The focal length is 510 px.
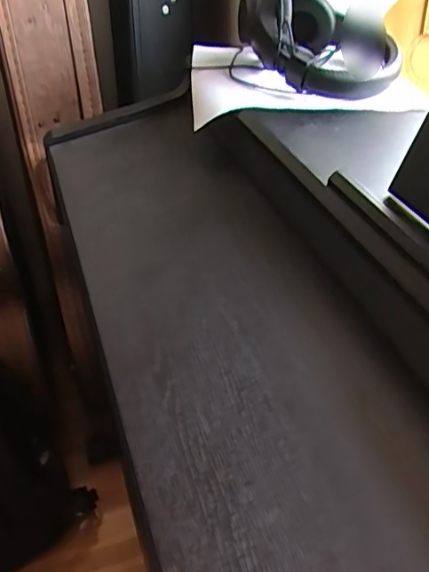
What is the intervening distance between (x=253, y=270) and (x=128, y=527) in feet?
2.58

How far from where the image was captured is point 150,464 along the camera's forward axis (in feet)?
1.08

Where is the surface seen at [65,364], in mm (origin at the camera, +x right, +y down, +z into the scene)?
(-309, 163, 1055)

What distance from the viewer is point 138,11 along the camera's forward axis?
3.104ft

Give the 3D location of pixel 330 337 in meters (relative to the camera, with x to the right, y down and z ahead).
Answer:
(0.087, 0.039, 0.383)

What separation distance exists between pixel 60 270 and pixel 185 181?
0.45m

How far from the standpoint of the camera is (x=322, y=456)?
31.8cm

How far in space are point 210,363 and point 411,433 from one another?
14.1cm

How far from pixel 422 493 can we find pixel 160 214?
34.7 cm

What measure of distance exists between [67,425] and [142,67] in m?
0.79

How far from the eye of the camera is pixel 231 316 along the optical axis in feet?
1.34

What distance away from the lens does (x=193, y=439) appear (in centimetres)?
33.5

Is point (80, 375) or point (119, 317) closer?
point (119, 317)

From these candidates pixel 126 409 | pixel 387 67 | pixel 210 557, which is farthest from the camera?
pixel 387 67

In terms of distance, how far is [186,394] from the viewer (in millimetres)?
362

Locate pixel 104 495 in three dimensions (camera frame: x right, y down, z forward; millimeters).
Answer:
(-233, 442, 1088)

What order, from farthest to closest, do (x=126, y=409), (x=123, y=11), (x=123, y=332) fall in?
1. (x=123, y=11)
2. (x=123, y=332)
3. (x=126, y=409)

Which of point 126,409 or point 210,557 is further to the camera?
point 126,409

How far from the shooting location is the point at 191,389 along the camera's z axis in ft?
1.20

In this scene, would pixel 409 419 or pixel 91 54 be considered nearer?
pixel 409 419

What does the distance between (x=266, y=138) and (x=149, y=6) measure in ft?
1.99

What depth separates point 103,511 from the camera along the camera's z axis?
105.1 cm

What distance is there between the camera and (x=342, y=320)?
1.316ft
